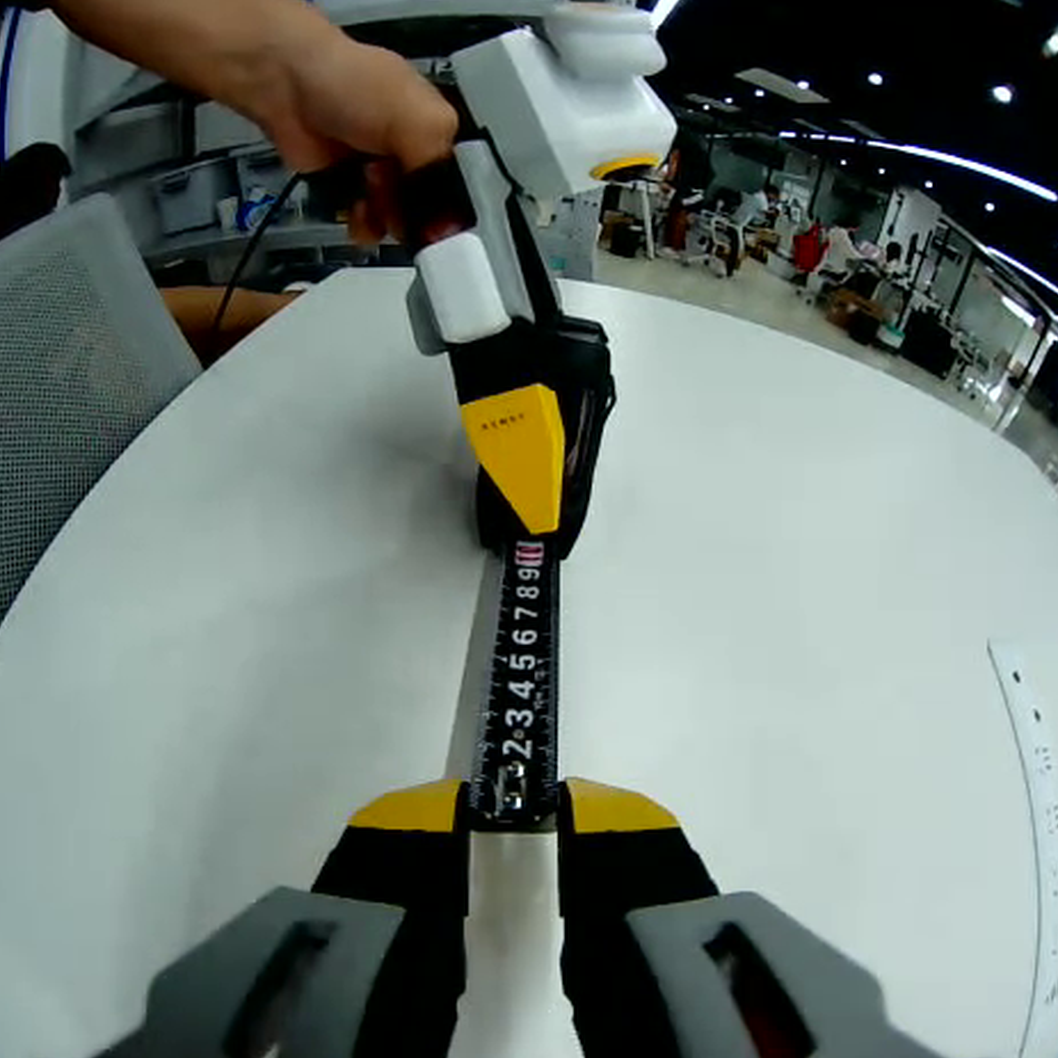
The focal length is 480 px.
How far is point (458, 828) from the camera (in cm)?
8.1
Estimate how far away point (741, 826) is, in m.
0.136
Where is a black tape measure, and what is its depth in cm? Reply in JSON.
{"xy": [515, 778], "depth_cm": 12.0}
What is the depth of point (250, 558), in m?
0.192
